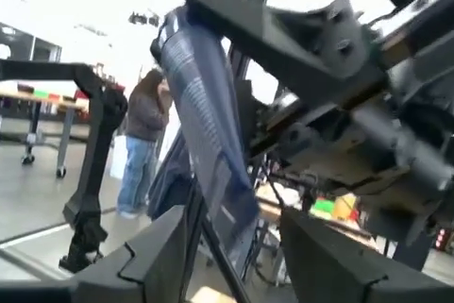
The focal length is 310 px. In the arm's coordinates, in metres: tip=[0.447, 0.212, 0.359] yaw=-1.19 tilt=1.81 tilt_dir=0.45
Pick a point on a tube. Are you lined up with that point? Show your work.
Tube: pixel (201, 132)
Spot straight below the gripper: (238, 220)
Error right in the picture ~ -0.020 m
Error up in the picture ~ 0.019 m
Picture right, in the arm's axes = (cos(yaw), sin(yaw)) = (cos(-1.19), sin(-1.19)) = (0.372, -0.928)
Picture up, in the arm's axes = (-sin(yaw), cos(yaw)) = (0.928, 0.372)
Move = error right * picture right + error up * picture up = -0.020 * (0.372, -0.928) + 0.019 * (0.928, 0.372) = (0.010, 0.026) m
New position = tip + move = (0.447, 0.212) + (0.010, 0.026) = (0.457, 0.238) m
Distance to move = sqrt(0.010**2 + 0.026**2) = 0.028 m
Lined up (within 0.02 m)? 0.028 >= 0.02, so no
